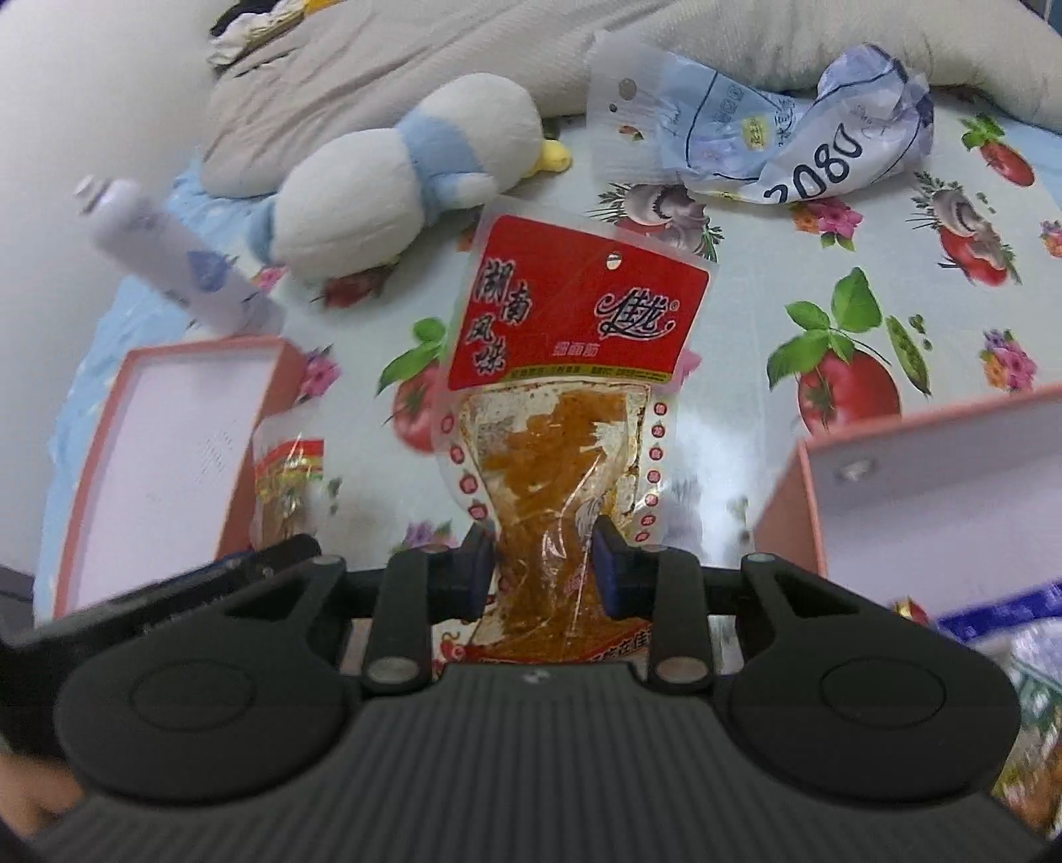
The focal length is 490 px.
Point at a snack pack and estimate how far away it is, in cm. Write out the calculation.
Pixel: (551, 417)
Opposite edges: (433, 420), (666, 460)
Size in the image = sqrt((666 - 433)^2 + (460 - 420)^2) = 236 px
Physical size ≈ 7.1 cm
Distance from the camera = focal length * physical size / size in the image = 490 * 7.1 / 236 = 14.7 cm
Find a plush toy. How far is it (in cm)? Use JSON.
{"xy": [344, 214], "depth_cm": 30.4}
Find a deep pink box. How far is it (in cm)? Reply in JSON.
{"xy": [934, 508], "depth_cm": 20.4}
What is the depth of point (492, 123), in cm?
31.4
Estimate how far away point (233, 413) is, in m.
0.371
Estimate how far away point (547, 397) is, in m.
0.139
